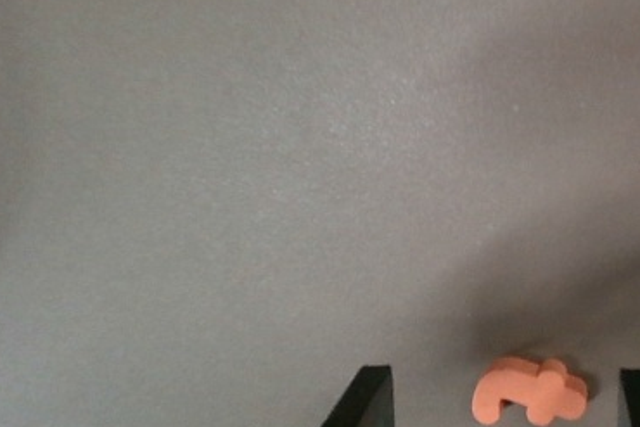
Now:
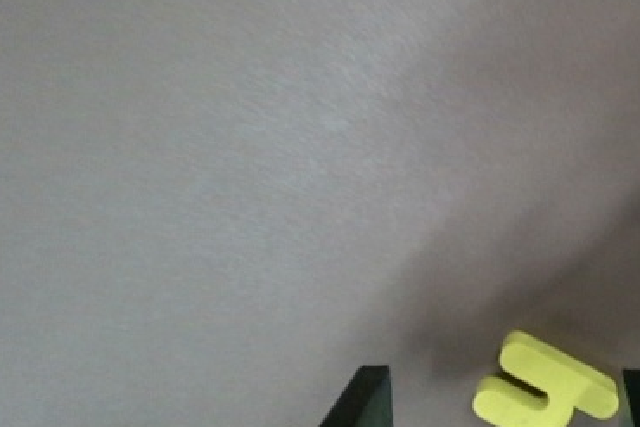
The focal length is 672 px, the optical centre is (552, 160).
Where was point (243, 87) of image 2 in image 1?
[237, 370]
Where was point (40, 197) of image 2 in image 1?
[54, 420]
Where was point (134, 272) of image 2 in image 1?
out of view
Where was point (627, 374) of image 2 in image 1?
on the gripper
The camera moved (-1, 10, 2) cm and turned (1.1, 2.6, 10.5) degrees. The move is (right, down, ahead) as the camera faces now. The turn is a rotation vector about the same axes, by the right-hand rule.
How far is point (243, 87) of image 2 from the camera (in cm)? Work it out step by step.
In image 1: (237, 370)
Lens distortion: small
Without the rotation = (237, 370) rotated by (-1.1, -2.6, -10.5) degrees = (243, 447)
Parallax in y = 447 - 87 = 360 px
Pixels from centre = 447 - 160 = 287 px
Depth = (focal length · move down - pixels from centre · move ahead) / parallax = (672 · 10 - 287 · 2) / 360 = (6720 - 574) / 360 = 6146 / 360 = 17.1 cm
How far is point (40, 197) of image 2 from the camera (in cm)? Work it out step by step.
In image 1: (54, 420)
Lens distortion: too large to triangulate
Estimated depth ≈ 17.4 cm
